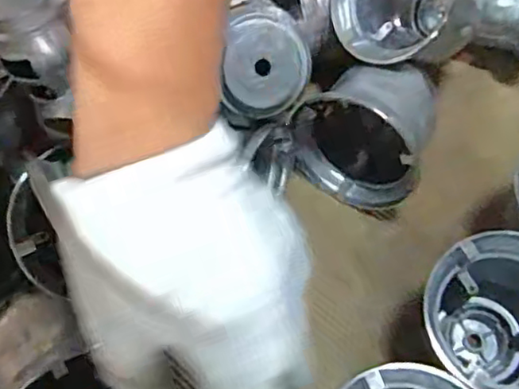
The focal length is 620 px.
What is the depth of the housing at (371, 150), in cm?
42.5
